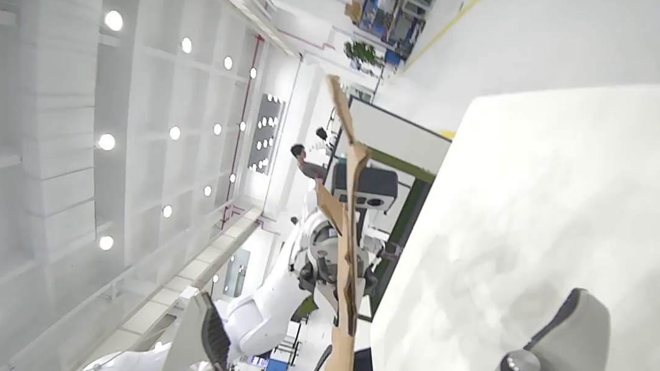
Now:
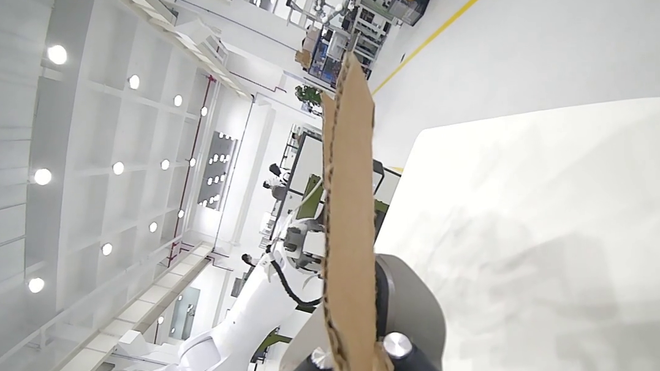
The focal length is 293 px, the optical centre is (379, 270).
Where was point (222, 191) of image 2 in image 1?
[271, 156]
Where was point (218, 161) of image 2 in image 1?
[267, 125]
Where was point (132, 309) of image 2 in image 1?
[191, 267]
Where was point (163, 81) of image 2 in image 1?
[214, 43]
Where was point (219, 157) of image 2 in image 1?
[267, 121]
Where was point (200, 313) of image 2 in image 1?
[250, 274]
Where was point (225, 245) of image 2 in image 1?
[273, 210]
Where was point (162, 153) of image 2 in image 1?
[214, 118]
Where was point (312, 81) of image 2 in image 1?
[362, 36]
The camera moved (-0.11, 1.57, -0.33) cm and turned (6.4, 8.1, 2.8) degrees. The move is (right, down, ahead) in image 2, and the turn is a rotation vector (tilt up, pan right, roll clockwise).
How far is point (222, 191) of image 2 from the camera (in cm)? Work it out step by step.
In image 1: (271, 156)
Lens distortion: small
With the camera's turn undone = (271, 156) rotated by (-6.4, -8.1, -2.8) degrees = (221, 193)
Disparity in y = 193 - 191 = 2 px, too small to triangulate
Estimated depth: about 548.6 cm
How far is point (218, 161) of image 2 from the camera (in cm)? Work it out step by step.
In image 1: (267, 125)
Lens distortion: small
With the camera's turn undone = (267, 125) rotated by (-6.4, -8.1, -2.8) degrees = (217, 162)
Disparity in x = 217 - 218 = -1 px, too small to triangulate
Estimated depth: about 537.4 cm
